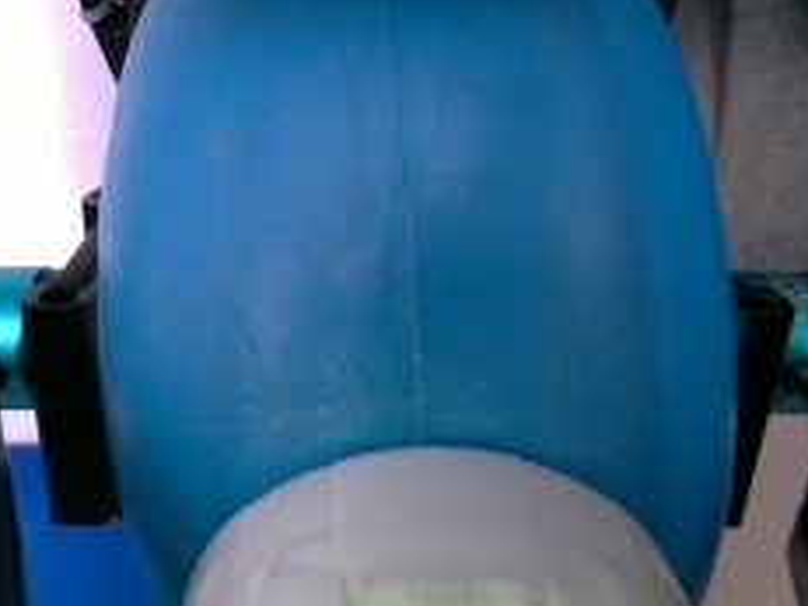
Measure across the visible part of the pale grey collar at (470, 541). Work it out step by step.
Actual size ≈ 3.6 cm
Opposite edges: (211, 541), (652, 541)
Apparent size = 652 − 211 = 441 px
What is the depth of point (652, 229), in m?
0.072
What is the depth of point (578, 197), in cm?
7.1
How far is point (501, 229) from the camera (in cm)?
7.0
